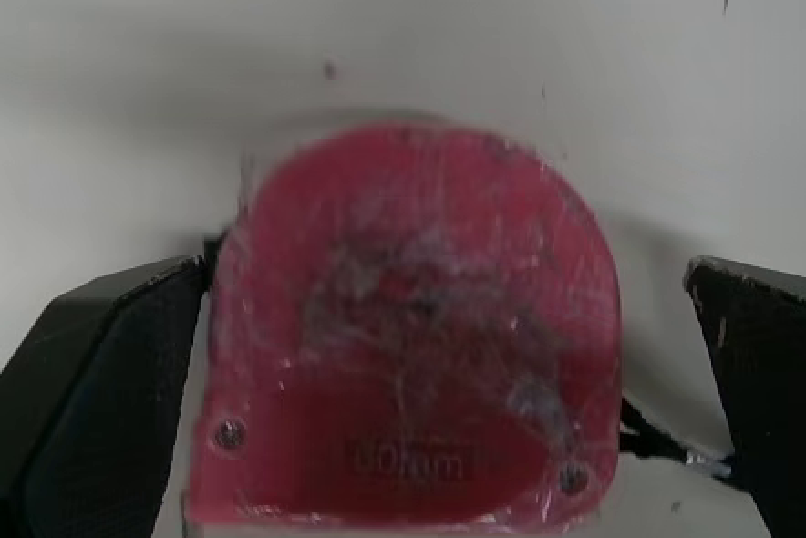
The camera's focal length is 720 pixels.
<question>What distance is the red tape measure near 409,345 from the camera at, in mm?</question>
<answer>89 mm</answer>
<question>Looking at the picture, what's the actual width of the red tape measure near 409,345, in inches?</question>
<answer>2.1 in</answer>
